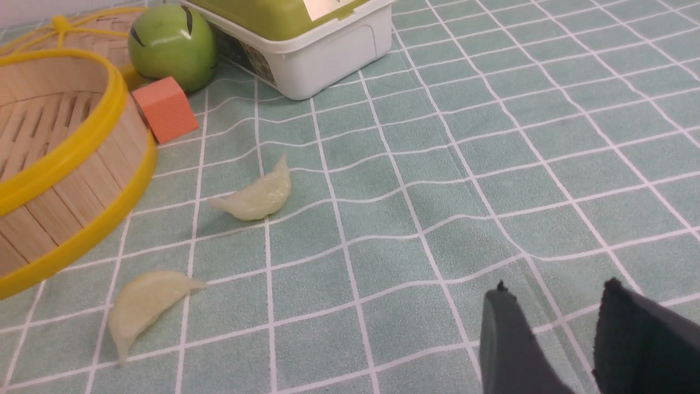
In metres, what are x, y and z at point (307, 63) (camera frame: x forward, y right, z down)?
(0.401, -0.043, -0.115)

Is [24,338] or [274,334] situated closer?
[274,334]

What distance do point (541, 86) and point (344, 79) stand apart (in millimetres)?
166

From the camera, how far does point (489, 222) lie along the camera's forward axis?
0.294 meters

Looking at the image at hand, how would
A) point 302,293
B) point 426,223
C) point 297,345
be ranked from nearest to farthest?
point 297,345 → point 302,293 → point 426,223

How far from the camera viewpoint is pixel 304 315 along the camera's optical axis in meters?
0.267

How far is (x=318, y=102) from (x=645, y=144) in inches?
9.69

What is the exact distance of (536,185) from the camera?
0.312 m

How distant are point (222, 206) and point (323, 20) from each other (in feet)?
0.562

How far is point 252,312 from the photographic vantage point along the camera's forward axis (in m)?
0.275

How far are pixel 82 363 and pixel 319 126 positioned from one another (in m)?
0.228

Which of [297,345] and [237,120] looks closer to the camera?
[297,345]

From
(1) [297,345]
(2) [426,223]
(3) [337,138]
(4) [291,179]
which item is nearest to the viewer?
(1) [297,345]

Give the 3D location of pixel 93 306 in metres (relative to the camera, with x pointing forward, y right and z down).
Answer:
(0.296, -0.159, 0.060)

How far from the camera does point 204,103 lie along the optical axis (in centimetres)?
44.5

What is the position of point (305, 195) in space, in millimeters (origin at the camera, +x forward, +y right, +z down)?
(334, -37, -7)

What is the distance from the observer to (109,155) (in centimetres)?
33.1

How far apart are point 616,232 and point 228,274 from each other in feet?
0.731

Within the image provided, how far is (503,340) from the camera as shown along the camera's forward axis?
0.090 m

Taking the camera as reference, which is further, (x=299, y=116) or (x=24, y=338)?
(x=299, y=116)

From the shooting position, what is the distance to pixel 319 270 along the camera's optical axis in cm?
28.9

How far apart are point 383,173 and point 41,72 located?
1.024ft

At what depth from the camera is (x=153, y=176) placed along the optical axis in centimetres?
37.9
